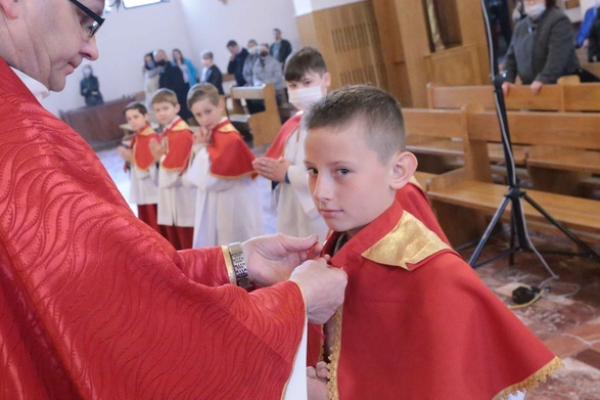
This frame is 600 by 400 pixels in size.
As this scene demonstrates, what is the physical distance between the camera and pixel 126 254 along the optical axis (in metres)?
1.12

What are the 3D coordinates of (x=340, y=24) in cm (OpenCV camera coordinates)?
(57, -244, 963)

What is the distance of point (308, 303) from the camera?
1450 millimetres

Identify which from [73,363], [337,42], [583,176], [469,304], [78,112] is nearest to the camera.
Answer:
[73,363]

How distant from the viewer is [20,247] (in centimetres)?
105

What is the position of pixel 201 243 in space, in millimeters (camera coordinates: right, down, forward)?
(-682, 305, 4842)

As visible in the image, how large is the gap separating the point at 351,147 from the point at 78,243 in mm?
723

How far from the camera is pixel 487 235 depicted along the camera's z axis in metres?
4.21

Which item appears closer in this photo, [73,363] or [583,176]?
[73,363]

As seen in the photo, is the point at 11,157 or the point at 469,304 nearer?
the point at 11,157

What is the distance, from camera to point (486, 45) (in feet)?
31.4

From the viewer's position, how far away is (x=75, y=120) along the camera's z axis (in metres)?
16.5

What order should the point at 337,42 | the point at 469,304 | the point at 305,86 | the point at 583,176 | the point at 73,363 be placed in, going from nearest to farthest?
the point at 73,363 → the point at 469,304 → the point at 305,86 → the point at 583,176 → the point at 337,42

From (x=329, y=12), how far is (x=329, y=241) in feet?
27.0

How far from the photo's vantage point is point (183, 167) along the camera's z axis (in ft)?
16.9

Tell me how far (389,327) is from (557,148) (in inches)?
143

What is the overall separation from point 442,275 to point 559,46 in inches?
175

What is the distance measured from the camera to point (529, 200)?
396 cm

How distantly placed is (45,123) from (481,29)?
9190 mm

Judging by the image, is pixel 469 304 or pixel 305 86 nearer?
pixel 469 304

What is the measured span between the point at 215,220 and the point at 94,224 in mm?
3695

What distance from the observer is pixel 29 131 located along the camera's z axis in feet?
3.67

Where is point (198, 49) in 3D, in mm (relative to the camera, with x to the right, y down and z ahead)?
(-2610, -3878, 17928)
